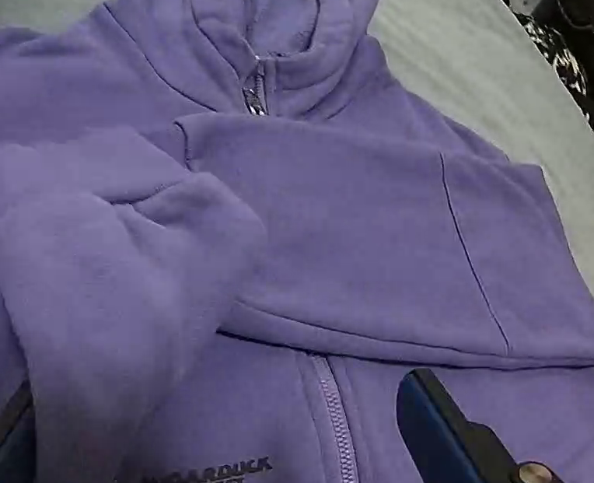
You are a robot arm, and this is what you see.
How far back from the lens is pixel [70, 288]?
Options: 12.3 centimetres | 7.6 centimetres
12.3 centimetres
How far back from the lens is the purple zip hoodie @ [385, 227]?
Options: 88.7 centimetres | 28.0 centimetres | 49.9 centimetres
28.0 centimetres
How far back from the lens is pixel [546, 93]?
Options: 58.1 centimetres | 30.1 centimetres | 15.6 centimetres
58.1 centimetres
